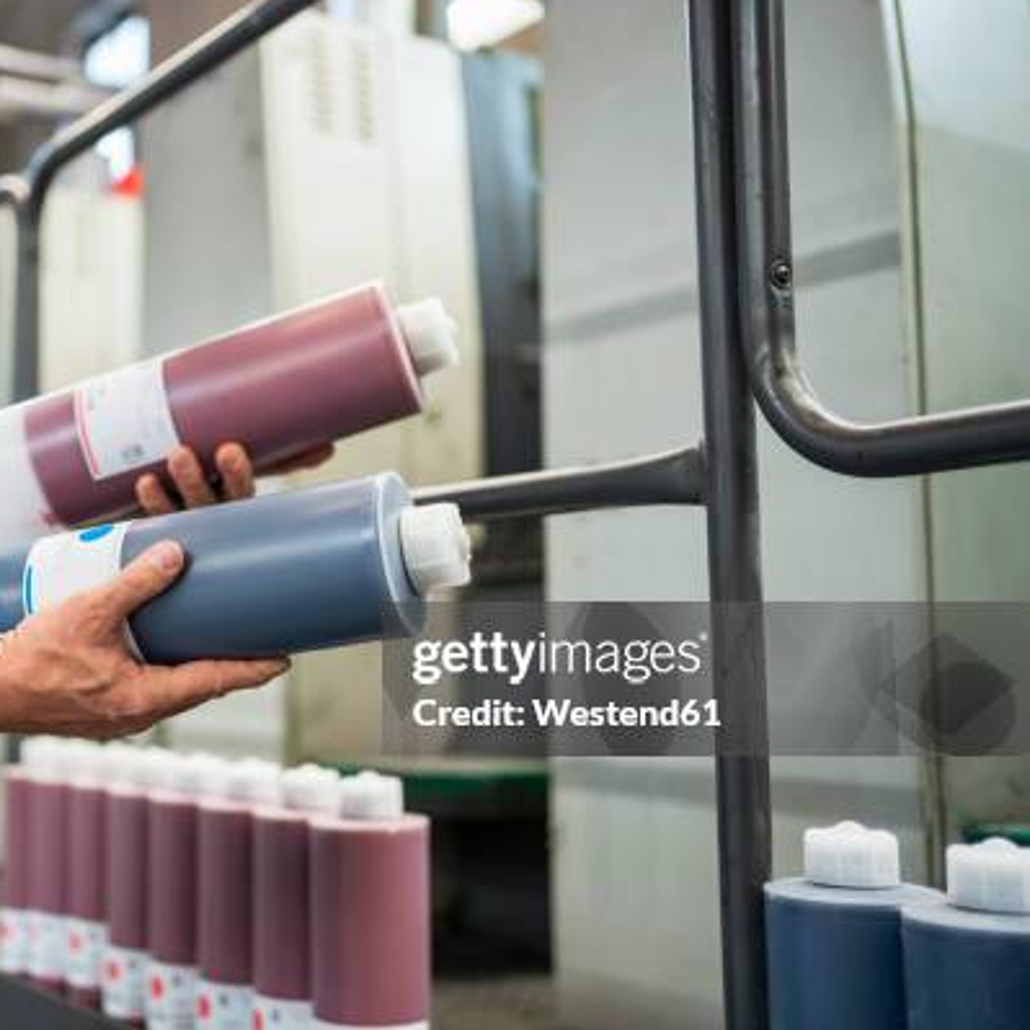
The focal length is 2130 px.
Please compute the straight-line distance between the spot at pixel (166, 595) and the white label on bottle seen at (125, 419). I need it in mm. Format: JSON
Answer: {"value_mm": 178}
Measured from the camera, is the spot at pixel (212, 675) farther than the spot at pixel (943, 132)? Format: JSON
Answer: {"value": false}
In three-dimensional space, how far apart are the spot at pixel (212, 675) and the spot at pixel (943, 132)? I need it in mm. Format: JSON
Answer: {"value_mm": 776}
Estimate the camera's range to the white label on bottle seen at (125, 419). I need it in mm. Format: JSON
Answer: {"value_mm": 1264}
